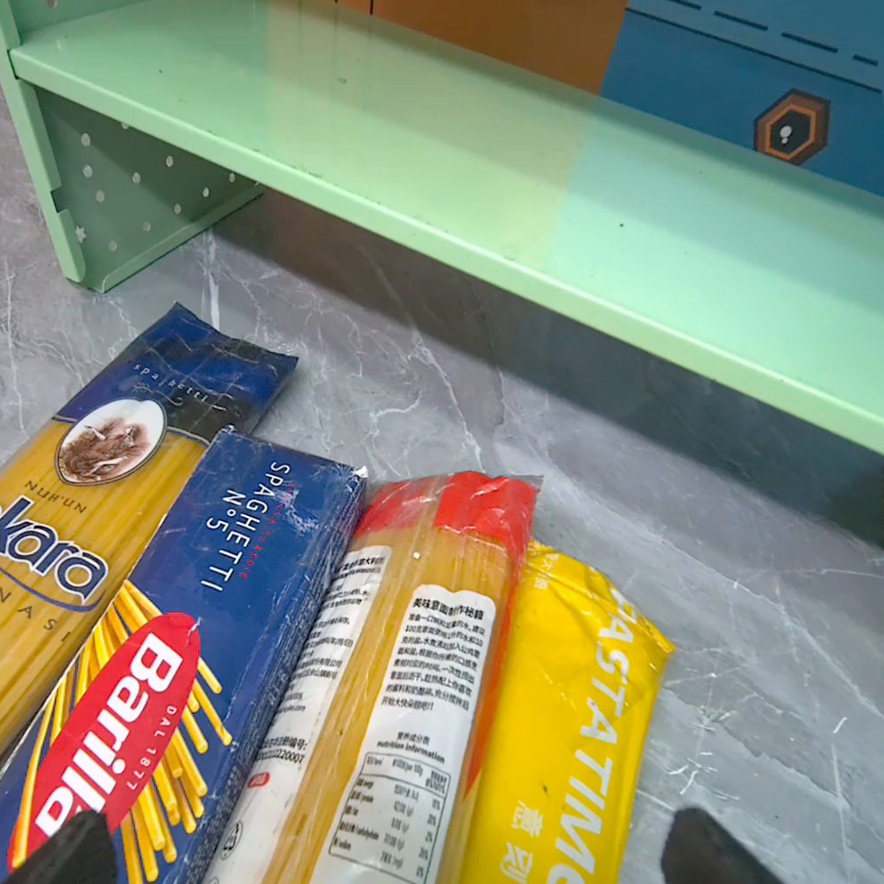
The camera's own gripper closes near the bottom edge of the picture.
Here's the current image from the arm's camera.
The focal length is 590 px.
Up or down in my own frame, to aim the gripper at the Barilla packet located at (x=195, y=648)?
down
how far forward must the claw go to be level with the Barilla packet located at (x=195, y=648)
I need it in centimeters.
10.1
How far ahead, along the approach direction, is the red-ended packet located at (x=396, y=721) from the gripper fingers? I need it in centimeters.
7.9
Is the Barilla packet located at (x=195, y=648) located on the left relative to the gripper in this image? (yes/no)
Yes
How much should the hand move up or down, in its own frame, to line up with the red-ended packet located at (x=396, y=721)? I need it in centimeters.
5.9 down
